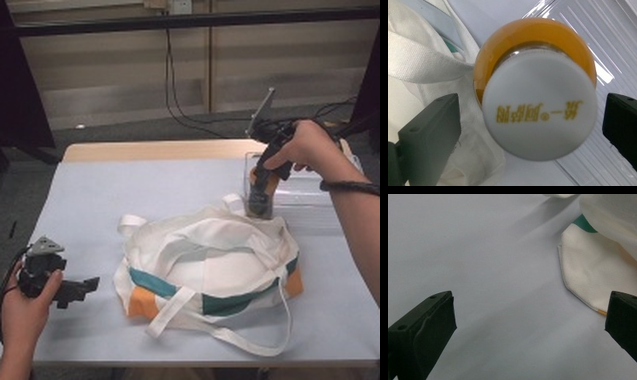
Is the bottle located at 537,92 less than 2 cm from the camera? (yes/no)
No.

Distance from the spot at 545,167 to the spot at 539,178?
1.7 cm.

Looking at this photo, is the spot at 439,139 or the spot at 414,14 farther from where the picture was taken?
The spot at 414,14.

what is distance of the spot at 545,167 to the camera
24.2 cm.

